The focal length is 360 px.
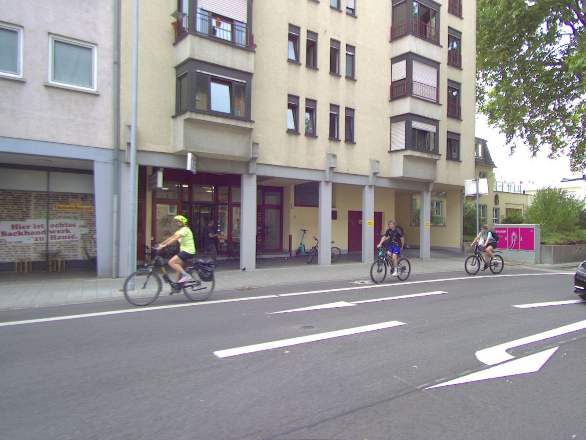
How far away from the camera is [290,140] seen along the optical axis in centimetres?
1400

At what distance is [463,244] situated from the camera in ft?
67.9

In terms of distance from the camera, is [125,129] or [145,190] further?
[145,190]

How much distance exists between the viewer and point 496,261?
1272 cm

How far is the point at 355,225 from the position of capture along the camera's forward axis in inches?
750

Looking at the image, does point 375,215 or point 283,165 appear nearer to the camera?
point 283,165

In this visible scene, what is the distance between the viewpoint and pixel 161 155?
38.7ft

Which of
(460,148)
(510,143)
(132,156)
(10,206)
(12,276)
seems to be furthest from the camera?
(510,143)

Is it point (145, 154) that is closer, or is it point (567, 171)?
point (145, 154)

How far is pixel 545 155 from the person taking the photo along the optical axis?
31.7 m

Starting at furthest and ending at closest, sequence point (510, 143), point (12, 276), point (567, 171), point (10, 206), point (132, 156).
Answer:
1. point (567, 171)
2. point (510, 143)
3. point (10, 206)
4. point (12, 276)
5. point (132, 156)

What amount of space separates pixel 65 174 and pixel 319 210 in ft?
30.5

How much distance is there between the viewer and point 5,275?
34.6 feet

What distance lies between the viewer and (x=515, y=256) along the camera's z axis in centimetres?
1699

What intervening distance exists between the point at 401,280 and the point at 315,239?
17.8 feet

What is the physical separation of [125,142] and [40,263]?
17.1 ft

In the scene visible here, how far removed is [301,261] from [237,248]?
2757 millimetres

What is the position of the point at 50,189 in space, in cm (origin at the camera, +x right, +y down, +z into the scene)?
(-836, -102, 1299)

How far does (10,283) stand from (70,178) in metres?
5.04

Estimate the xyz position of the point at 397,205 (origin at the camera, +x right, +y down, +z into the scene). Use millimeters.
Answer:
(7375, -952, 24958)

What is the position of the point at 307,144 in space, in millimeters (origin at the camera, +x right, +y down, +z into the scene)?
(589, -2863, 14333)

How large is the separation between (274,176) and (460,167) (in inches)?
417

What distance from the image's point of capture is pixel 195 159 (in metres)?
12.3
